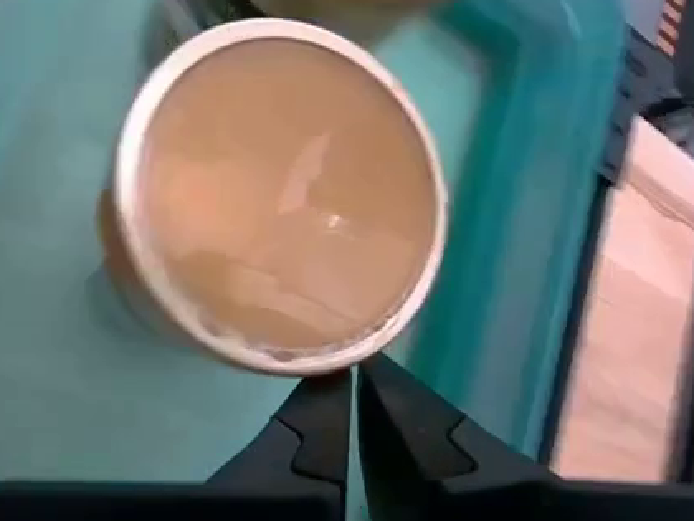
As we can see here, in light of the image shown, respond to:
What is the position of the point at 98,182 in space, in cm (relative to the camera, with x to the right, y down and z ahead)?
(-8.3, -2.6, 17.2)

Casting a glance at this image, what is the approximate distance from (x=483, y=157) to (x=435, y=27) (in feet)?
0.21

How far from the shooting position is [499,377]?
7.92 inches

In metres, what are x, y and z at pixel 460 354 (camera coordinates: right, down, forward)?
(0.044, 0.037, 0.214)

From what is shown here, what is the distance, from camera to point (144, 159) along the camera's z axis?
0.07 meters

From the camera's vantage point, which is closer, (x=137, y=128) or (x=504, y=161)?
(x=137, y=128)

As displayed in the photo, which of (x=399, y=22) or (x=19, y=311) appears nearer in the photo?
(x=399, y=22)

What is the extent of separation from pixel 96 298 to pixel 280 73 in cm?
11.7

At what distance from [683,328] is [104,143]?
1.080 ft

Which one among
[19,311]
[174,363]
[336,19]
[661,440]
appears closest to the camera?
[336,19]

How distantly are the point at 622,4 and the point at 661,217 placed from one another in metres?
0.16

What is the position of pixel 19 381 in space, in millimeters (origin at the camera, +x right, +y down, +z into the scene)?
(-102, 37, 155)

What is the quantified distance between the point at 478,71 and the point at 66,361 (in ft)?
0.70

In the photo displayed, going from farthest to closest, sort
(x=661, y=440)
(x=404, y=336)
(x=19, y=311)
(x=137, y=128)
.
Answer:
(x=661, y=440) > (x=404, y=336) > (x=19, y=311) > (x=137, y=128)

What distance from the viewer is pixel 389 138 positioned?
95mm

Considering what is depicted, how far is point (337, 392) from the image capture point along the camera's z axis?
3.23 inches

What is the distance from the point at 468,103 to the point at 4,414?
223mm

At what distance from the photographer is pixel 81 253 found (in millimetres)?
167

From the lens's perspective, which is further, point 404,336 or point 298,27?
point 404,336

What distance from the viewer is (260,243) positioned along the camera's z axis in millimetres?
87

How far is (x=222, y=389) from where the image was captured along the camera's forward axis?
187mm

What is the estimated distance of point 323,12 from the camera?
10.6 cm

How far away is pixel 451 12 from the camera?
24.5 cm
